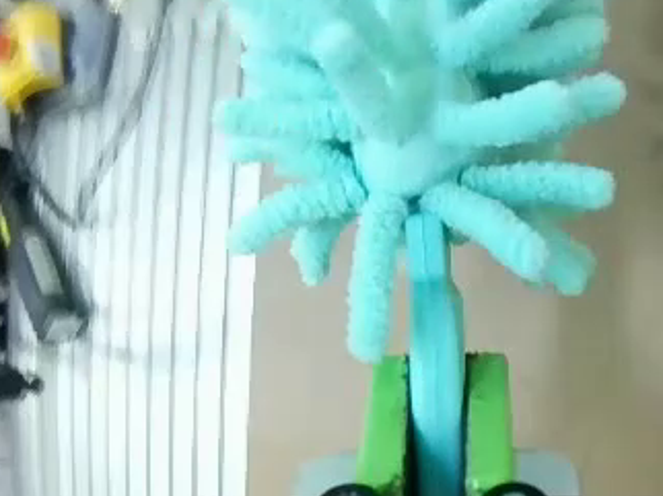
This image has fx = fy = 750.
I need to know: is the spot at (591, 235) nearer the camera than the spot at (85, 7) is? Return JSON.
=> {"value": true}
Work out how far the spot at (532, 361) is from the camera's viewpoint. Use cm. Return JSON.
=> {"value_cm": 25.2}
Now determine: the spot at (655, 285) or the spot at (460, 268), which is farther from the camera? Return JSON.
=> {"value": "spot at (460, 268)"}
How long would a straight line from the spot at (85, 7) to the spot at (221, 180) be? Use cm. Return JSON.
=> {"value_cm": 26.4}
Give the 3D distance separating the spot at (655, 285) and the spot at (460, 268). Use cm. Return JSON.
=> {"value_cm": 7.3}
